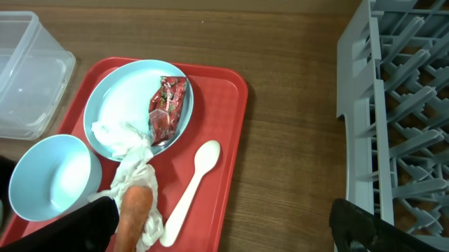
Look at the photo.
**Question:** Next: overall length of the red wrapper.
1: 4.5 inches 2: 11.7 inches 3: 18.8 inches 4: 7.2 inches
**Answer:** 1

